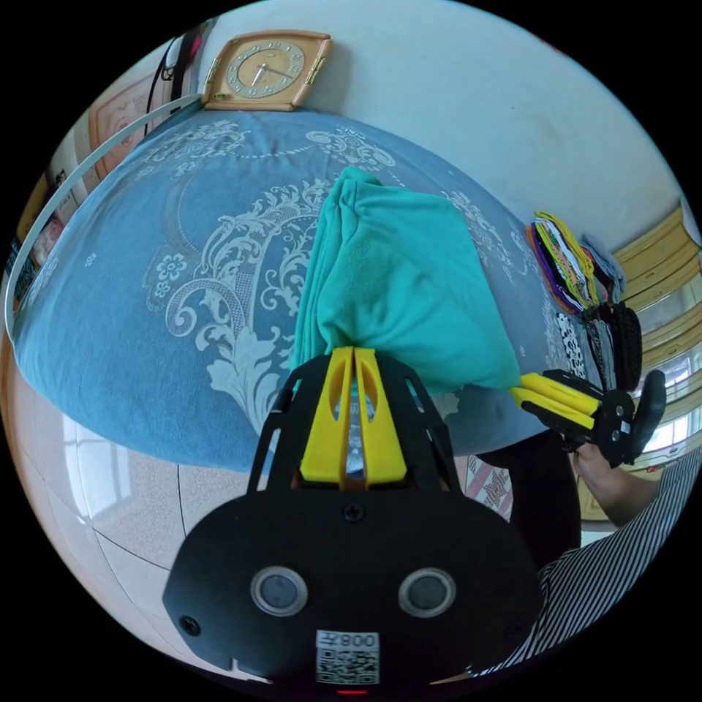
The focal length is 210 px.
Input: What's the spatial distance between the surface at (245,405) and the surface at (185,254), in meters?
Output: 0.291 m.
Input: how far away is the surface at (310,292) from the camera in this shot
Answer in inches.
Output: 11.7 in.
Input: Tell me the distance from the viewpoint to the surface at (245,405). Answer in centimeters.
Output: 24.3 cm.
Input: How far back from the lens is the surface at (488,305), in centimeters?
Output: 42.9 cm.
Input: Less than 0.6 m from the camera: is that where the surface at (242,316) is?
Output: Yes.
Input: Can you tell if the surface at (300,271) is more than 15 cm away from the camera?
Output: Yes.
